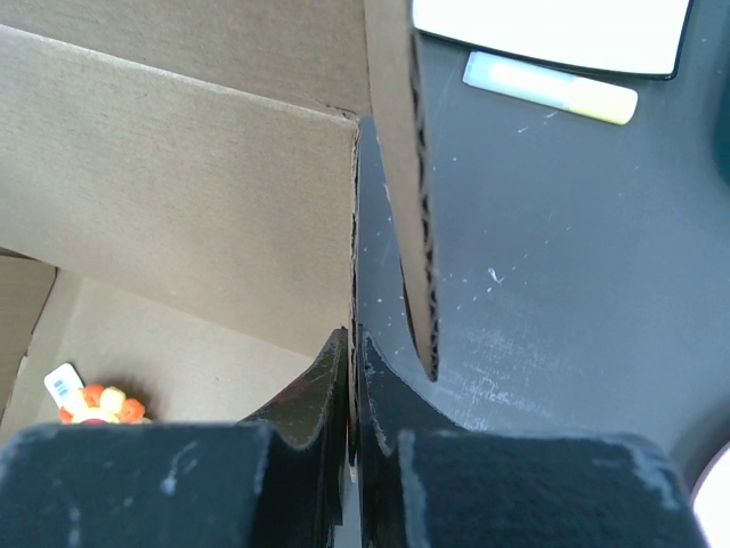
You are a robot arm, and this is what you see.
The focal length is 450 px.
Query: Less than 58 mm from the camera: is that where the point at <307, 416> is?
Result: no
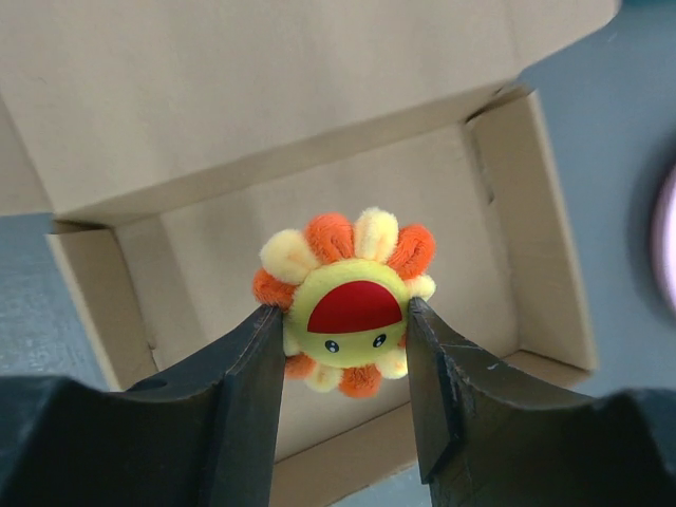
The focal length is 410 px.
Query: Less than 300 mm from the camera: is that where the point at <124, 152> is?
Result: yes
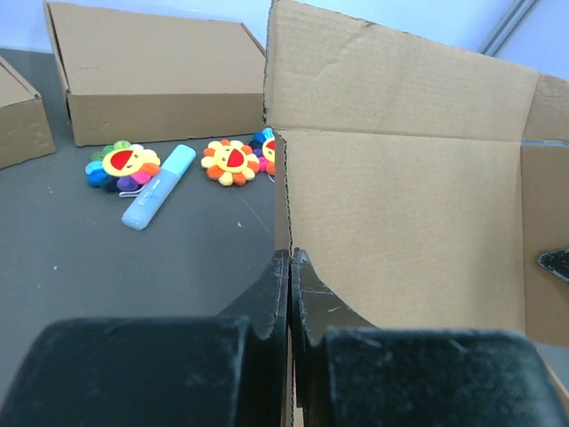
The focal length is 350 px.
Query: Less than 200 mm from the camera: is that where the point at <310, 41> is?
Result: yes
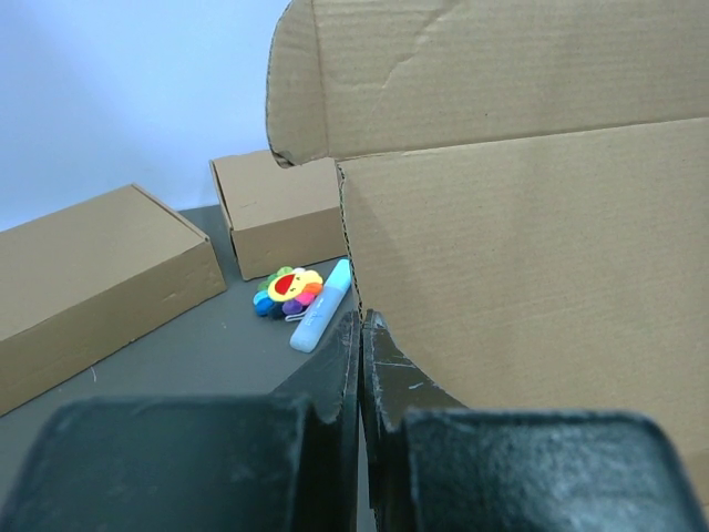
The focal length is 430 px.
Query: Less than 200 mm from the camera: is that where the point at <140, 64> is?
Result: no
